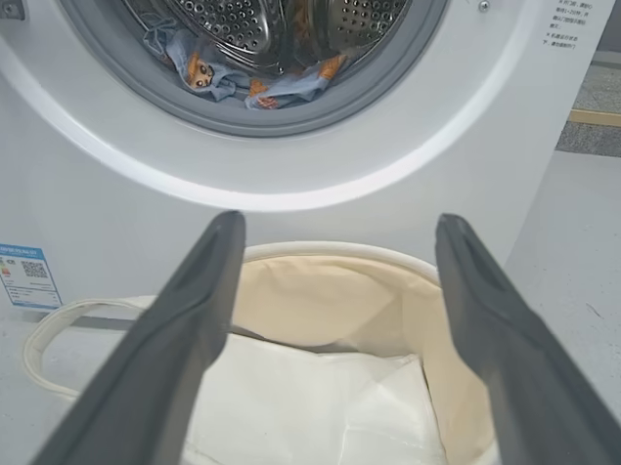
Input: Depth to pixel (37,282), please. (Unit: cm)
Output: roughly 63.0 cm
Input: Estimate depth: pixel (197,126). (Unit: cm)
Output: roughly 47.9 cm
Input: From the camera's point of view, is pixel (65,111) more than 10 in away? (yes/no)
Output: yes
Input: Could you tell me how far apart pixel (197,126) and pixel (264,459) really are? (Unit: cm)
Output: roughly 32.2 cm
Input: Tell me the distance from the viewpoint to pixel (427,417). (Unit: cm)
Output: roughly 51.3 cm
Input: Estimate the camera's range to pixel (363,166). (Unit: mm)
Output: roughly 488 mm
